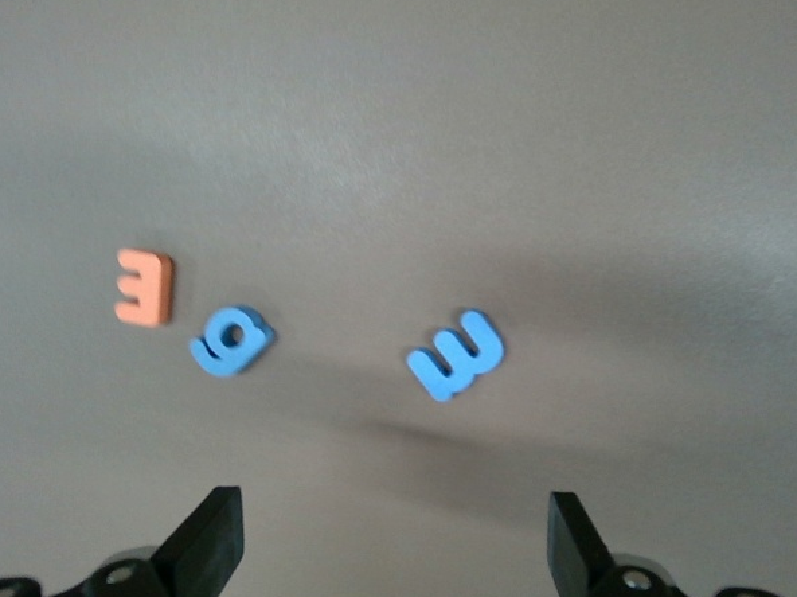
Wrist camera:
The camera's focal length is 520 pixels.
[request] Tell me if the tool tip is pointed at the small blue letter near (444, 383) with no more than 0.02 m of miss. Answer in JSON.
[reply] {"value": false}
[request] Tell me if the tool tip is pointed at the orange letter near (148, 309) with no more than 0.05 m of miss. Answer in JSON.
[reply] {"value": false}
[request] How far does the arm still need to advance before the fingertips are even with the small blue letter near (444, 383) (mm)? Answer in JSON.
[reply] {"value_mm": 52}
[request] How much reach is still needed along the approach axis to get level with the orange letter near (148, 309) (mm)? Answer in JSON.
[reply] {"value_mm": 67}
